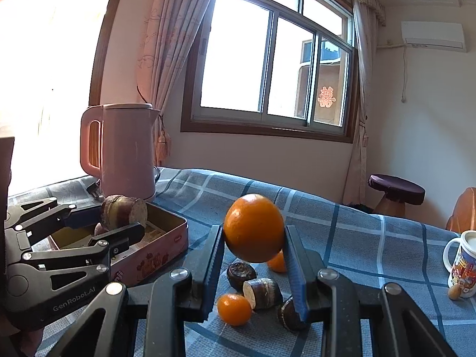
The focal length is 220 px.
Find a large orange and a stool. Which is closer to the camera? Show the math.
Large orange: at (253, 226), depth: about 10.9 cm
Stool: at (399, 191), depth: about 162.9 cm
Comparison: 10.9 < 162.9
Closer to the camera: large orange
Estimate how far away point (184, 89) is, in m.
1.167
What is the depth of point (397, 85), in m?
1.980
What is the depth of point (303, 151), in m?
1.849
